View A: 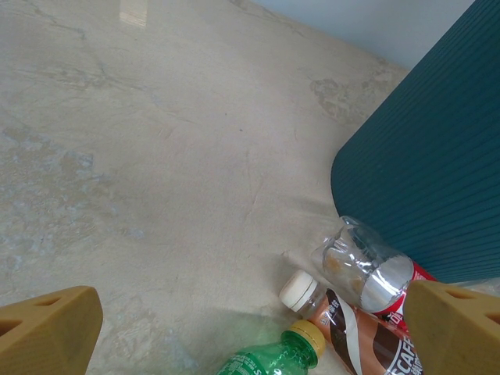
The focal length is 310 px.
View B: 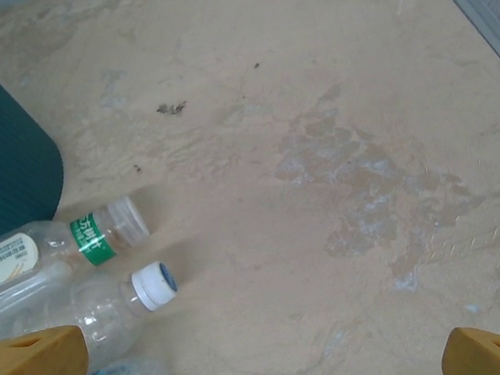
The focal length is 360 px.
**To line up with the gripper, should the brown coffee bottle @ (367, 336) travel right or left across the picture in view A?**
Left.

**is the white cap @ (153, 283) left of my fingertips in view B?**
Yes.

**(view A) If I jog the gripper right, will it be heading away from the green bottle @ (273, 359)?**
No.

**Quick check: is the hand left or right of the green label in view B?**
Right.

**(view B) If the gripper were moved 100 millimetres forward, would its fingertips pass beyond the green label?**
No.

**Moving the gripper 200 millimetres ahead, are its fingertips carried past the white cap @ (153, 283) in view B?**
Yes.

